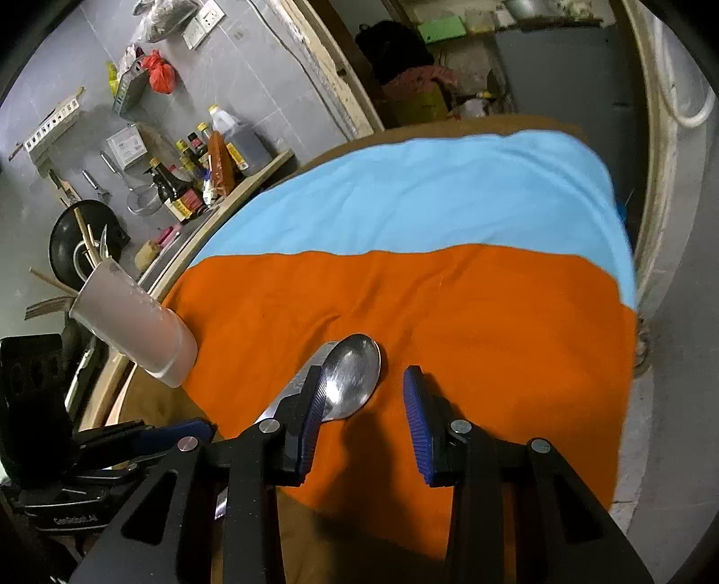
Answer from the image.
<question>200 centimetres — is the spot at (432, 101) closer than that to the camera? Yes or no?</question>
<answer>yes</answer>
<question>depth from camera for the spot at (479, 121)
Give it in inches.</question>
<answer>approximately 9.1 inches</answer>
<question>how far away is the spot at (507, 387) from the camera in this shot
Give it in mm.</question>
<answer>approximately 100 millimetres</answer>
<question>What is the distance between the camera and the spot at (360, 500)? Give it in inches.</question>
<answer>approximately 3.8 inches</answer>
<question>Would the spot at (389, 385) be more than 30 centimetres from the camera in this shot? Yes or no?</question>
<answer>no</answer>
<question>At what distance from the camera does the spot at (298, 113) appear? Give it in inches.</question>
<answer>approximately 22.5 inches</answer>
